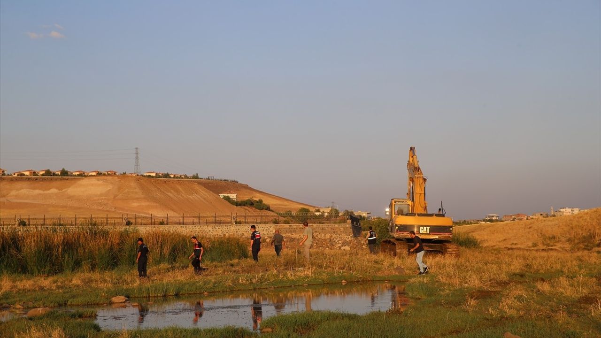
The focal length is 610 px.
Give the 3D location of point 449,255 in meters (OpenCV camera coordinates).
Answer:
(7.03, 4.06, 28.70)

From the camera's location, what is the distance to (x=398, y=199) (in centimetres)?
3344

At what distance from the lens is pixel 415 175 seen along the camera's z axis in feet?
106

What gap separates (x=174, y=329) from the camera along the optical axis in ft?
38.1

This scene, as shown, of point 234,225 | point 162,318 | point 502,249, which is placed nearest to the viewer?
point 162,318

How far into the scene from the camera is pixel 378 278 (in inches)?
835

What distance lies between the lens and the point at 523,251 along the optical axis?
1380 inches

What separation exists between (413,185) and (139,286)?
18842 mm

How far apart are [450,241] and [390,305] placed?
52.0 feet

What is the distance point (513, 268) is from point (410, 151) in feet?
45.1

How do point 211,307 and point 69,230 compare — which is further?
point 69,230

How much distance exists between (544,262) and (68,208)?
218 feet

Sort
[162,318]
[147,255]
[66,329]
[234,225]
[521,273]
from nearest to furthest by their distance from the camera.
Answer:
[66,329] → [162,318] → [521,273] → [147,255] → [234,225]

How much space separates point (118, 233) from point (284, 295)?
463 inches

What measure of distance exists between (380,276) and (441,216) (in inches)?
373

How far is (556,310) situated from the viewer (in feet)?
42.3

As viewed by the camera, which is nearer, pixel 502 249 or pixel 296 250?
pixel 296 250

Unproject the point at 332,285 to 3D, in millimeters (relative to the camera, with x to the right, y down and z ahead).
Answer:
(1032, 3798, 19812)

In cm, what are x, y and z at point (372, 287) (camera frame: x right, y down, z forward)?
(229, 378, 1948)

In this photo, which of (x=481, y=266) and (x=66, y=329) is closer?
(x=66, y=329)

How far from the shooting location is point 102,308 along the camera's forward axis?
15.8 meters

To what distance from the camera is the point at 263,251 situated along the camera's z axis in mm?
36188

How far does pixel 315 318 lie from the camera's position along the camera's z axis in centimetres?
1263
